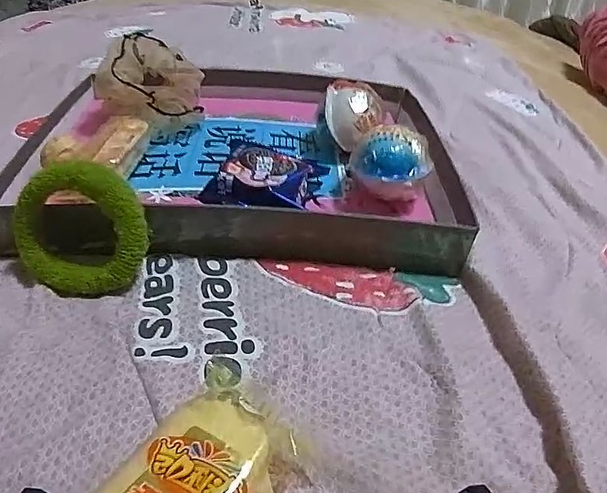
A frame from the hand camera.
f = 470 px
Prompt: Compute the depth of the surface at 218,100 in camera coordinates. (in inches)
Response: It's roughly 16.9 inches from the lens.

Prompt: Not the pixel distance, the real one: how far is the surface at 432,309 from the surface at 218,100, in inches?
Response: Roughly 11.5 inches in a straight line.

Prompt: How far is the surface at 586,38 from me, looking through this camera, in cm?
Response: Depth: 78.6 centimetres.

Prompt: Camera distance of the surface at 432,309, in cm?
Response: It's 24.5 centimetres away.

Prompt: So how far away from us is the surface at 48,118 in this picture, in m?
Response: Estimated at 0.336 metres.

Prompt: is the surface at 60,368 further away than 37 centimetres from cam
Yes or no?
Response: No

